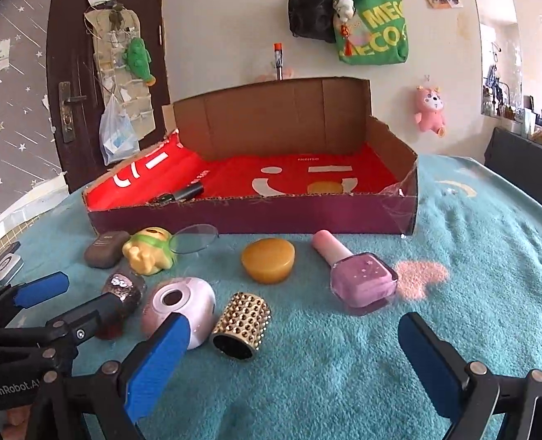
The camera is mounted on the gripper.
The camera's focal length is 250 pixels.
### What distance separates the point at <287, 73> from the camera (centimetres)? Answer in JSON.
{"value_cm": 108}

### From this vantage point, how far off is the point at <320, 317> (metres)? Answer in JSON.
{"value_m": 0.14}

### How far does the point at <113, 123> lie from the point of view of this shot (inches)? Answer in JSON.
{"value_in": 35}

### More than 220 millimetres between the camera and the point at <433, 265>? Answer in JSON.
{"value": false}

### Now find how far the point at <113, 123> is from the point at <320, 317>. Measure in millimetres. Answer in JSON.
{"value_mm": 1140}

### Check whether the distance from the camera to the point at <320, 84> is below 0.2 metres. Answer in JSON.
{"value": false}

